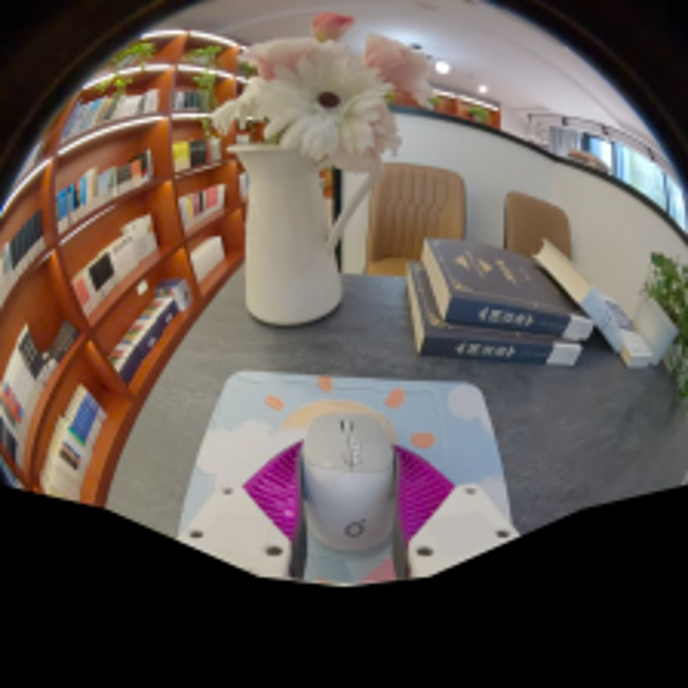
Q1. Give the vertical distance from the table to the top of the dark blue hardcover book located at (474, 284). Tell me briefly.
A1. It reaches 0.070 metres.

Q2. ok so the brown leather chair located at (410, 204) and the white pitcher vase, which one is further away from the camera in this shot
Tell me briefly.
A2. The farther one is the brown leather chair.

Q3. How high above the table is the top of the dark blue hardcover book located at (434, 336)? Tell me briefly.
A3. Its top is 0.034 metres up.

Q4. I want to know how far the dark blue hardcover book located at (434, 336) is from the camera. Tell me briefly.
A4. About 0.263 metres from the camera.

